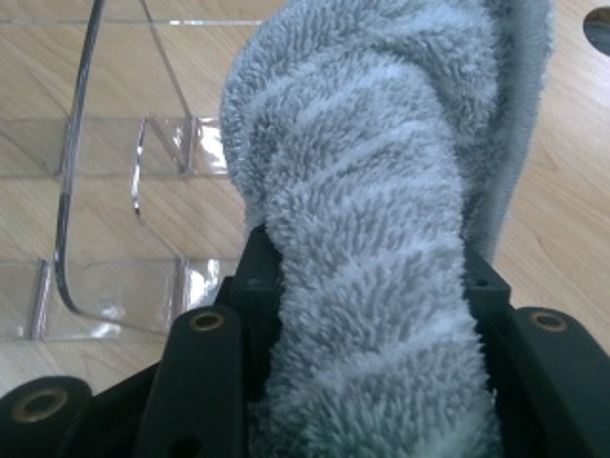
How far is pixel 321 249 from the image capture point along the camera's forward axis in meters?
0.077

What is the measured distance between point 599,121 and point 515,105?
26.0 centimetres

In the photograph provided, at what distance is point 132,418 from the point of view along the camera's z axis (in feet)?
0.208

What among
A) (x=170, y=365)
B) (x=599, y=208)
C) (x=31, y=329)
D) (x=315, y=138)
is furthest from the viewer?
(x=599, y=208)

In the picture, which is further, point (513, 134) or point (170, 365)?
point (513, 134)

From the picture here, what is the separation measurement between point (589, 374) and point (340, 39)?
0.073 metres

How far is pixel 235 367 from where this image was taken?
61 mm

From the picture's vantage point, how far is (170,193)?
26.3cm

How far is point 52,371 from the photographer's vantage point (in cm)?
23.0

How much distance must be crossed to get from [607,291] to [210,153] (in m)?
0.262

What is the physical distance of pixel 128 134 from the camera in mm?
275

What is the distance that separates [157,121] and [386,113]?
0.769 feet

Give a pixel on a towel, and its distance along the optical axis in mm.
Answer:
[359, 191], 77 mm

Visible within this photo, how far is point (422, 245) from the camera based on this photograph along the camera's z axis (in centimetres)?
7.4

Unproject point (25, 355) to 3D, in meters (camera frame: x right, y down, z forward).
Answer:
(-0.155, 0.071, 0.233)

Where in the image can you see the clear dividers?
[73, 191]

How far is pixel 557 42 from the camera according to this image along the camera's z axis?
30.4cm

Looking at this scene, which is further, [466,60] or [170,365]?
[466,60]

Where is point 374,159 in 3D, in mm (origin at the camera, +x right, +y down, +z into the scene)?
(13, -13, 79)
